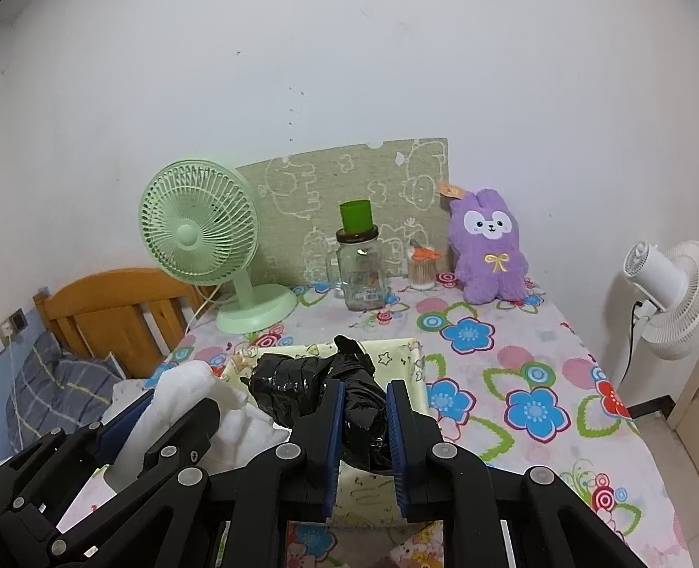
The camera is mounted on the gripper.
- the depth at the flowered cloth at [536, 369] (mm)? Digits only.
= 349
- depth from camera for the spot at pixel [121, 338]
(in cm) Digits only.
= 82.1
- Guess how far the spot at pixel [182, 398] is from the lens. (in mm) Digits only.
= 130
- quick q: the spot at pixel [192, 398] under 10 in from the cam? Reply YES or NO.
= YES.
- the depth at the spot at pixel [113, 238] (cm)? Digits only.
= 70.6
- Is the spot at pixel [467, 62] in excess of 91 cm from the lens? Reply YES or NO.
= NO.
